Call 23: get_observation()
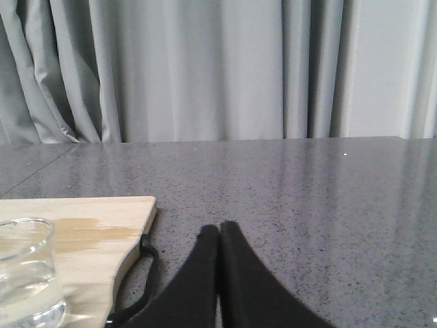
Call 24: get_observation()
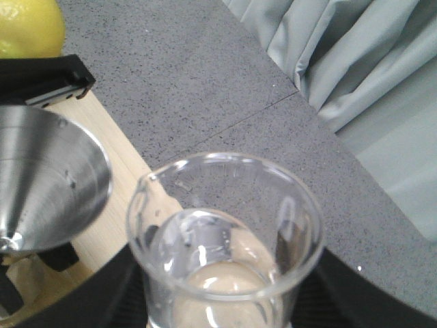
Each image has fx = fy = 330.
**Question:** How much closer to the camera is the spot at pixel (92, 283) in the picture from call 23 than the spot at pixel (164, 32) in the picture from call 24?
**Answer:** 0.172 metres.

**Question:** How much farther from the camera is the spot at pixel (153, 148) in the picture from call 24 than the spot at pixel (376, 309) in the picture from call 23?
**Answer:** 0.073 metres.

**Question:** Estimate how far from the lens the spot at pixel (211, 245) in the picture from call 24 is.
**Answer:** Approx. 0.121 metres.

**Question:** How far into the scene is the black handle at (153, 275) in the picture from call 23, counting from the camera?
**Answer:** Approx. 0.268 metres.

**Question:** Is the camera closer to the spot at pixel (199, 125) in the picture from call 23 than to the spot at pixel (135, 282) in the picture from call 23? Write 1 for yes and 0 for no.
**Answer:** 0

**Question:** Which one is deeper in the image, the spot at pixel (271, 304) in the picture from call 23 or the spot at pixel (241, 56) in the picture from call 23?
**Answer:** The spot at pixel (241, 56) in the picture from call 23.

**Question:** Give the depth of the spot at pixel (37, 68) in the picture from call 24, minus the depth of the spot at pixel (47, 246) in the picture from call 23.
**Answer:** -0.043 metres.

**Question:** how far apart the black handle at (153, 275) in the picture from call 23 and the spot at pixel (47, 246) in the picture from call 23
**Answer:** Approx. 0.091 metres.

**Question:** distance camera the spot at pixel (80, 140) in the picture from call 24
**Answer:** Approx. 0.110 metres.

